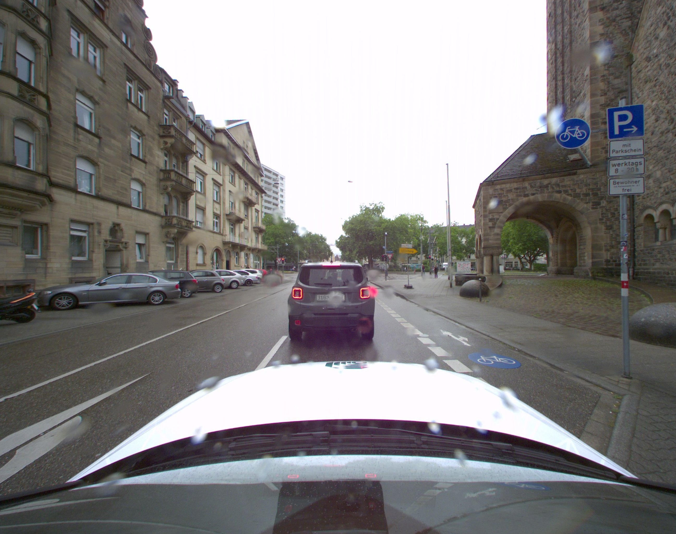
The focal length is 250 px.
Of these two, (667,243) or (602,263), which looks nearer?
(667,243)

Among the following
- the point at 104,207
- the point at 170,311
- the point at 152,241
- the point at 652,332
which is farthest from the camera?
the point at 152,241

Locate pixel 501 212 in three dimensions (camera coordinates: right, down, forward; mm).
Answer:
(10156, -3332, 16216)

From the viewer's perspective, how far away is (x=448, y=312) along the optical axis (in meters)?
8.26

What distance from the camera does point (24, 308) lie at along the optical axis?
738 centimetres

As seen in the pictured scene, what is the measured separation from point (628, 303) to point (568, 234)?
1300 centimetres

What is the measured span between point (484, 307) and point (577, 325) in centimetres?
301

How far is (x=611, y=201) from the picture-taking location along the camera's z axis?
1406 centimetres

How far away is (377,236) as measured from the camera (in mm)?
79805

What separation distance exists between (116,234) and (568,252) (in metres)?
31.3

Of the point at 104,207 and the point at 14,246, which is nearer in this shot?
the point at 14,246

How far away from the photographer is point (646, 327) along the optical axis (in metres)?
4.75

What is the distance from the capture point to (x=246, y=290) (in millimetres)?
19856

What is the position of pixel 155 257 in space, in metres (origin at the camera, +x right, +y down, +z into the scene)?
(-14.49, -0.62, 19.55)

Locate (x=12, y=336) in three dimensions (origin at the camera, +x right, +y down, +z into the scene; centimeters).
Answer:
(-821, 175, 628)

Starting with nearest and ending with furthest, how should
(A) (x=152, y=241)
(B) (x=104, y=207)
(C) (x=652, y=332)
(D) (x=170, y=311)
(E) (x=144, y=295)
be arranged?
(C) (x=652, y=332)
(D) (x=170, y=311)
(E) (x=144, y=295)
(B) (x=104, y=207)
(A) (x=152, y=241)

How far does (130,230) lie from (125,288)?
30.4ft

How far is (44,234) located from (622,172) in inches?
804

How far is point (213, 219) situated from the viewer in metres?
29.2

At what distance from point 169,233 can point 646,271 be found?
1190 inches

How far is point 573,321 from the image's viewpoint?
6.58 metres

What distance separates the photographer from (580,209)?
14.6 metres

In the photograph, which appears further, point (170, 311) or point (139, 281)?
point (139, 281)
